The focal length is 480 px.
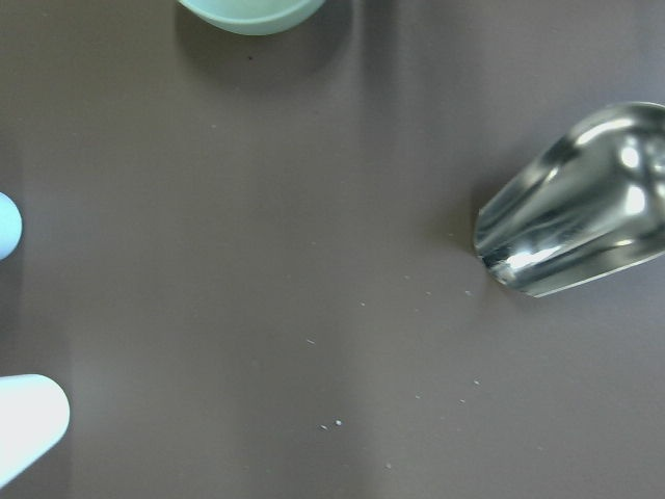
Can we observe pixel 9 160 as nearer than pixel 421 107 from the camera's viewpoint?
No

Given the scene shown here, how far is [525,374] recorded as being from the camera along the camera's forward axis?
336 millimetres

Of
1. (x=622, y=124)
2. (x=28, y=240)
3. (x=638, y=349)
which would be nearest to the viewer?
(x=622, y=124)

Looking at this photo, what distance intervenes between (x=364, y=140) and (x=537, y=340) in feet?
0.62

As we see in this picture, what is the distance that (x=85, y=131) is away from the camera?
36.9cm

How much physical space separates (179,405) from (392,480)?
164 millimetres

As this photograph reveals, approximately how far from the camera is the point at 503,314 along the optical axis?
33.9 cm

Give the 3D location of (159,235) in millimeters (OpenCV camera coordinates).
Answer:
(-131, -9, 361)

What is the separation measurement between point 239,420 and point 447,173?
0.23m

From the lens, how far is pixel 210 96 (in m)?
0.36

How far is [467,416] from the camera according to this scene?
0.34 meters

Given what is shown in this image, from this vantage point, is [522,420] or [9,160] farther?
[9,160]

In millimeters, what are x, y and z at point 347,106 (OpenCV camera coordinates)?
(10, -104, 354)

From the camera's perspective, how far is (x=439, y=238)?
34.5 centimetres

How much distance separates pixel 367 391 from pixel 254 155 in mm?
191

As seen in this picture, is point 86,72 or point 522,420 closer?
point 522,420

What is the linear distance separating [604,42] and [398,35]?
0.478 feet

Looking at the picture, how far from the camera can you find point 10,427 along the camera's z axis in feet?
0.97

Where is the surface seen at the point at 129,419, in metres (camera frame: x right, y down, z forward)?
(-0.152, 0.128, 0.358)

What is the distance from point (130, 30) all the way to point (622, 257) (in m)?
0.39

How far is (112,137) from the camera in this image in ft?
1.20

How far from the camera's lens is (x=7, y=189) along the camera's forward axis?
0.37 metres

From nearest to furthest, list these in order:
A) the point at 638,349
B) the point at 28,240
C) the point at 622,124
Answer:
1. the point at 622,124
2. the point at 638,349
3. the point at 28,240
